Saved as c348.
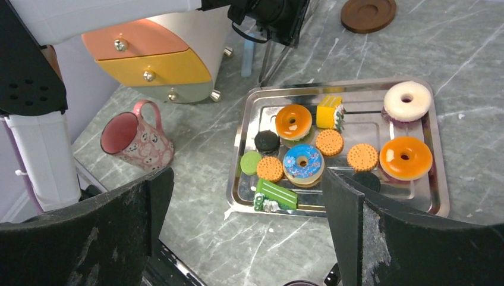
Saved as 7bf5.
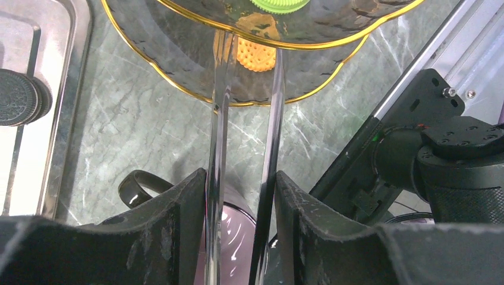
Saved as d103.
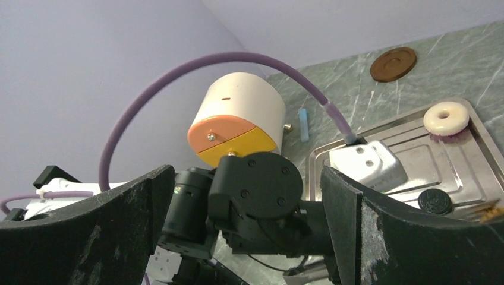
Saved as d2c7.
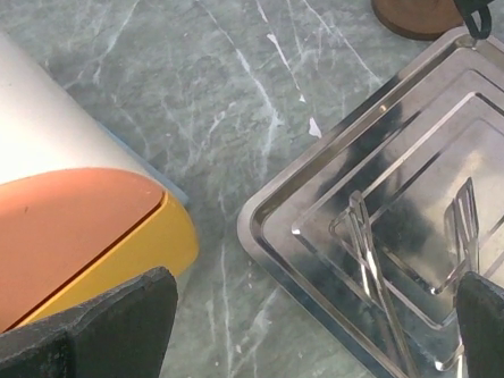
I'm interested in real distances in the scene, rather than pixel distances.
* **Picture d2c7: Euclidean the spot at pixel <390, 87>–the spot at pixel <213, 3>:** 21.4 centimetres.
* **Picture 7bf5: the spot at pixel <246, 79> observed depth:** 21.0 centimetres.
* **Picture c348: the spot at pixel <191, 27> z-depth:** 42.9 centimetres.
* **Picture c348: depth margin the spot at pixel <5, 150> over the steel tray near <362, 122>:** 14.2 centimetres.
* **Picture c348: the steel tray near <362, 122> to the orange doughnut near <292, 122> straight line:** 12.3 centimetres.
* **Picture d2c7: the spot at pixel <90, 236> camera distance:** 23.3 centimetres.
